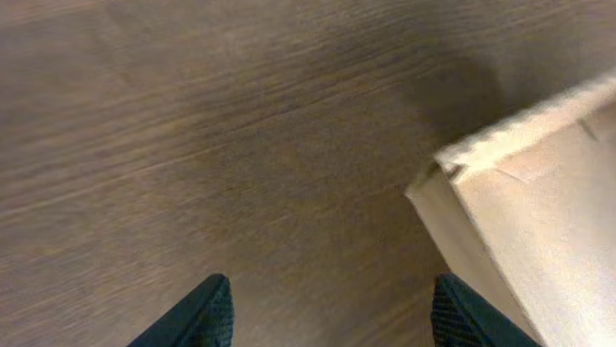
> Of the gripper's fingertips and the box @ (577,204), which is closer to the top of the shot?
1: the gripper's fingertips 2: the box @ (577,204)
2
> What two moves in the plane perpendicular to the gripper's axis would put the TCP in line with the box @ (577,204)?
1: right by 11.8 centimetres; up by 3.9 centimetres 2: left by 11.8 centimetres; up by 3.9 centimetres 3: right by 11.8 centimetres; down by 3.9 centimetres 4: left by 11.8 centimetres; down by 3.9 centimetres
3
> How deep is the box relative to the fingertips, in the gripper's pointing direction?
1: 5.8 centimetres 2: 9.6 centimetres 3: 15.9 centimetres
2
